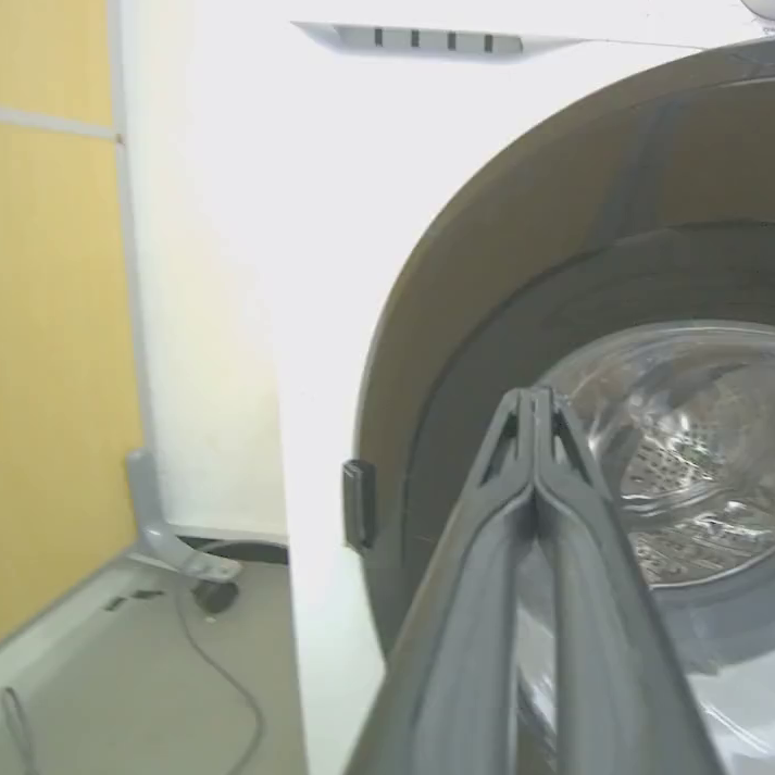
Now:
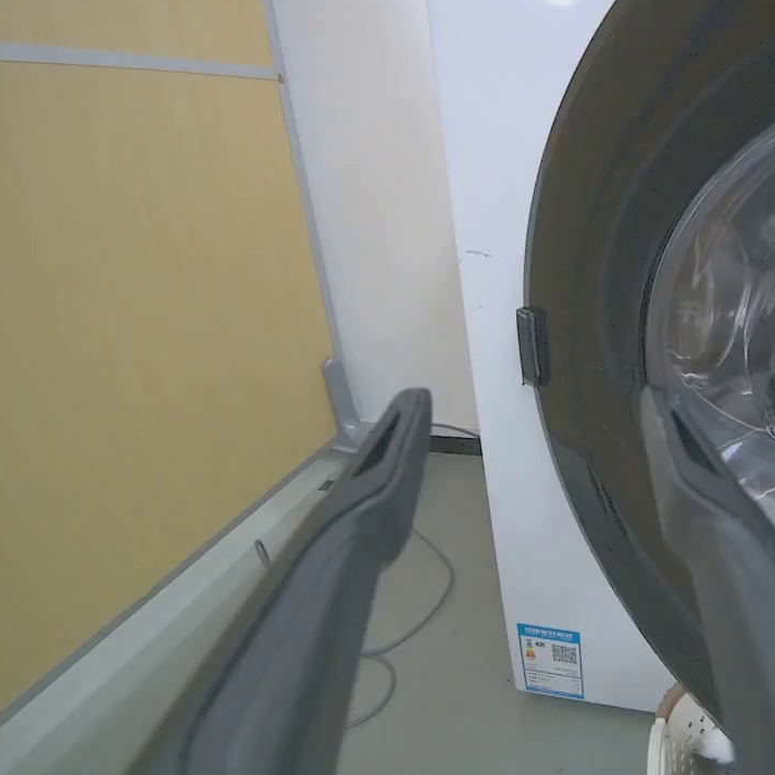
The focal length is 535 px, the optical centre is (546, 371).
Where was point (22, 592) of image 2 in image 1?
out of view
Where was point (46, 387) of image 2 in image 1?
out of view
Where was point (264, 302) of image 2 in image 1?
[58, 385]
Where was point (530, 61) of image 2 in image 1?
[375, 211]
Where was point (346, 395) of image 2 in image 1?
[152, 492]
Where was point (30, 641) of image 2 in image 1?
out of view
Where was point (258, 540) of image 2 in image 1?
[5, 686]
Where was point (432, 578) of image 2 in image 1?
[232, 728]
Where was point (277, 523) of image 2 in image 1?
[45, 652]
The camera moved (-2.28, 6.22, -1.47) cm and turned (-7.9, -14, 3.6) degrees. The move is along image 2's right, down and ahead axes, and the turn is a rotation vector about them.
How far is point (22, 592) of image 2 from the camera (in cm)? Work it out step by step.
Same point in image 1: out of view, so can't triangulate
Estimated depth ≈ 60.7 cm
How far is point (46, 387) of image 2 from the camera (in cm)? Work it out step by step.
Same point in image 1: out of view, so can't triangulate
Estimated depth ≈ 61.5 cm
